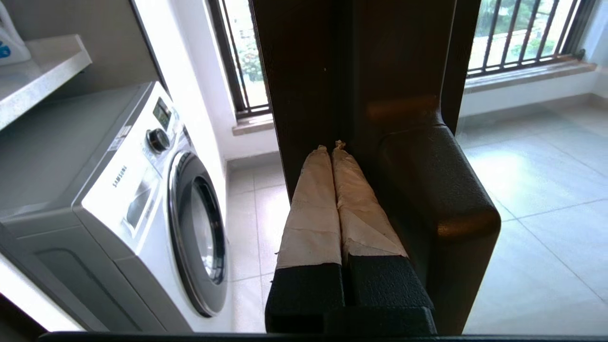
Q1. What's the distance to point column 551, row 226 from the camera position? Answer in centimetres. Digits only.
A1. 139

Q2. Let me know the depth of point column 165, row 278. Answer in centimetres. Digits only.
A2. 67

Q3. Give me the depth of point column 249, row 44. Answer in centimetres. Digits only.
A3. 175

Q4. Could you work out the distance between point column 165, row 278 and point column 114, row 306? Answer in centimetres. Digits only.
A4. 12

Q5. How far back from the lens is point column 569, row 196? Answer in centimetres. Digits only.
A5. 150

Q6. Estimate how far point column 602, row 230 lies from point column 551, row 226 in the physical scene. Answer in centimetres. Digits only.
A6. 19

Q7. Point column 55, row 125 — depth? Answer in centimetres. Digits only.
A7. 78

